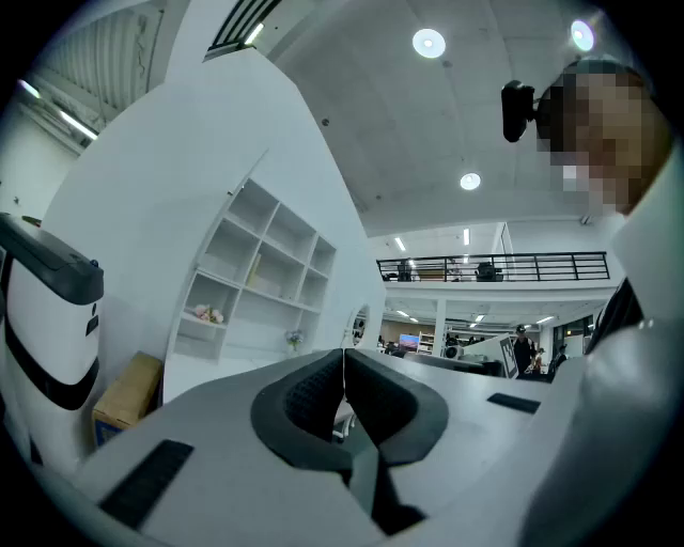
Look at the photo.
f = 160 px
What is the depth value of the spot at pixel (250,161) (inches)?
around 43.3 inches

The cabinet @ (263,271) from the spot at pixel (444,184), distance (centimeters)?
around 555.2 centimeters

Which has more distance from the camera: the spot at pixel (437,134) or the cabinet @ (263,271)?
the spot at pixel (437,134)

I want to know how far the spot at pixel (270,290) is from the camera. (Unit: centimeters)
around 127.7 centimeters

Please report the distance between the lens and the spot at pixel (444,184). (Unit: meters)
around 4.163 meters

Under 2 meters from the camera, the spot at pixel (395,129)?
no

